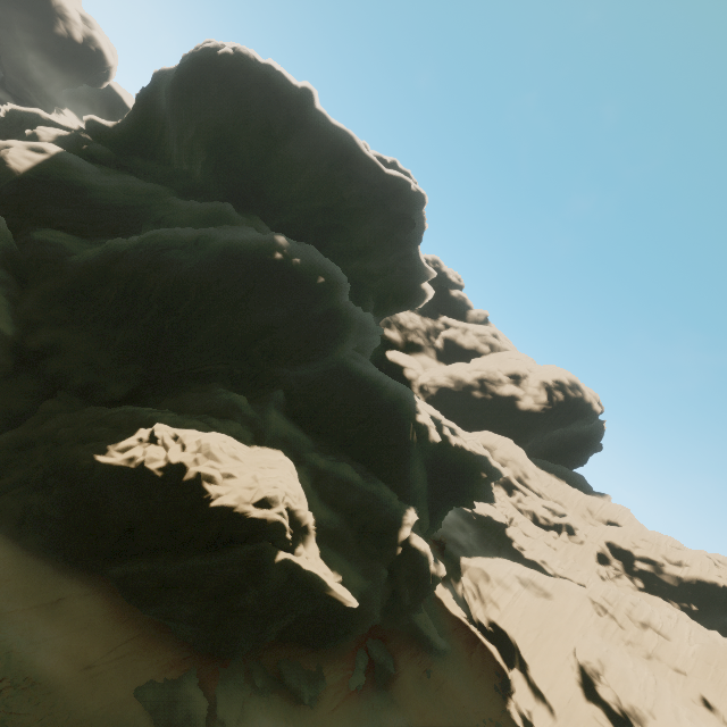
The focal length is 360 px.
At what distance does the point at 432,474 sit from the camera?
144 feet

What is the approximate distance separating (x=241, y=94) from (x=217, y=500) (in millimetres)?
47465

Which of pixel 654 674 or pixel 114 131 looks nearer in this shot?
pixel 654 674

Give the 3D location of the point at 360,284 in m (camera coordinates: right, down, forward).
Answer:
(-0.44, -12.23, 56.31)

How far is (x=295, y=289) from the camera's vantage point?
31469 millimetres

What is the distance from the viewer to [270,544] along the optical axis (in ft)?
58.4

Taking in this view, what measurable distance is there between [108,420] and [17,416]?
30.6 feet

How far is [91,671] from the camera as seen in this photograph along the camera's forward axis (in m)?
16.2

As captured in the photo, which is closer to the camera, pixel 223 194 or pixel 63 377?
pixel 63 377

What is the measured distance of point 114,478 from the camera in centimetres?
1728

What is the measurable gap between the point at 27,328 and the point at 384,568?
32.1 metres

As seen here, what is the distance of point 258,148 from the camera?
44875mm

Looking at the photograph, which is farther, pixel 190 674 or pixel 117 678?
pixel 190 674

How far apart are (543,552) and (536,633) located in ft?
45.1

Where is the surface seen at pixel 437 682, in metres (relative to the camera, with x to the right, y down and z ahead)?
(6.88, 29.45, 33.59)

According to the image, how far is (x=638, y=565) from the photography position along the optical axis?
173 feet

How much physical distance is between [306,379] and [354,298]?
66.3ft

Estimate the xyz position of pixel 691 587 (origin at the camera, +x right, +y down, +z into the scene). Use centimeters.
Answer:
(4536, 3105, 5031)

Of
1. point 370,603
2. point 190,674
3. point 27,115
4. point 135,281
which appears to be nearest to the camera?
point 190,674

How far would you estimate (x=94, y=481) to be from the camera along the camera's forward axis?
55.7ft

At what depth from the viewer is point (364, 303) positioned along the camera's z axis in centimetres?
5591

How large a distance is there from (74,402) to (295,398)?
16486 mm

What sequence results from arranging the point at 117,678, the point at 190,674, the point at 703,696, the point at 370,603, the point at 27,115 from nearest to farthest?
the point at 117,678 < the point at 190,674 < the point at 370,603 < the point at 703,696 < the point at 27,115
